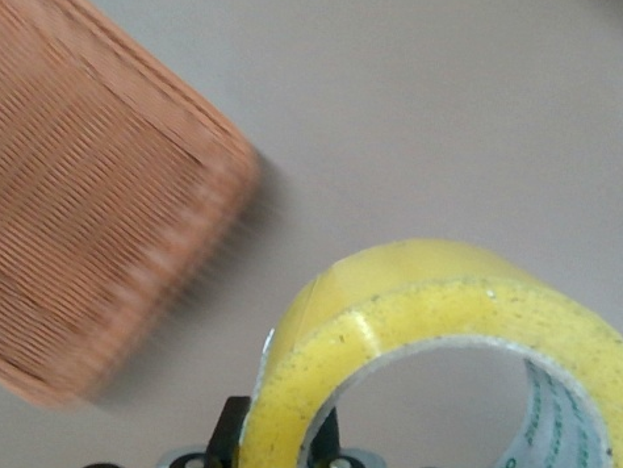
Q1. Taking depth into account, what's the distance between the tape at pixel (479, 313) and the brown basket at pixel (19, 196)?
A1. 0.406 m

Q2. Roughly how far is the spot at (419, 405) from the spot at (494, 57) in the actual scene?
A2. 0.294 m

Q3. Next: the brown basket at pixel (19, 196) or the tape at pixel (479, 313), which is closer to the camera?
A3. the tape

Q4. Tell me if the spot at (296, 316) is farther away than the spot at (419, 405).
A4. nope

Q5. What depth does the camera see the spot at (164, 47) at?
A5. 0.415 m

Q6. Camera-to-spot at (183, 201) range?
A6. 0.409 m

